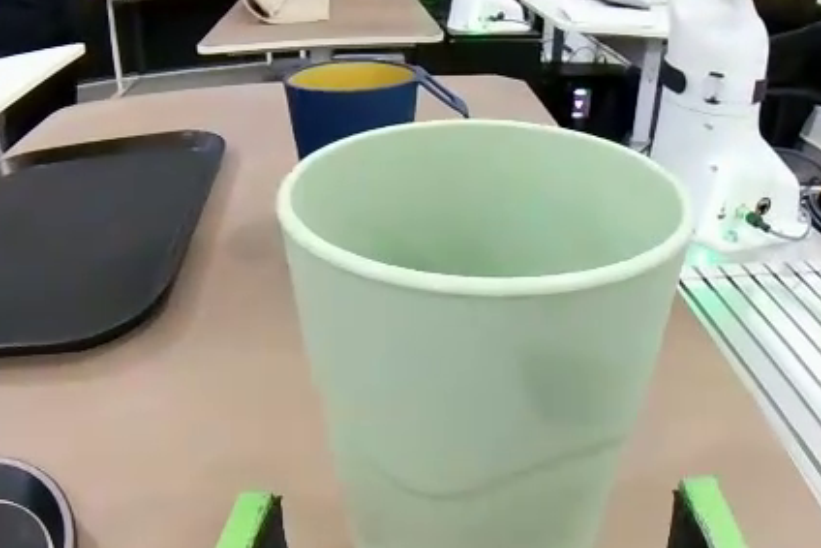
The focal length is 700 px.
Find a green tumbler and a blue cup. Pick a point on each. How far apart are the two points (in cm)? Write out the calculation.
Green tumbler: pixel (475, 392), depth: about 11.9 cm
Blue cup: pixel (337, 97), depth: about 35.4 cm
Gap in the image plane: about 14.5 cm
Depth gap = 35.4 - 11.9 = 23.5 cm
Distance = sqrt(gap in the image plane^2 + depth gap^2) = sqrt(14.5^2 + 23.5^2) = 27.6 cm
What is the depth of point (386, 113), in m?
0.367
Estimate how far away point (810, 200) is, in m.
0.839
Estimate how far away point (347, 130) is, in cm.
36.6
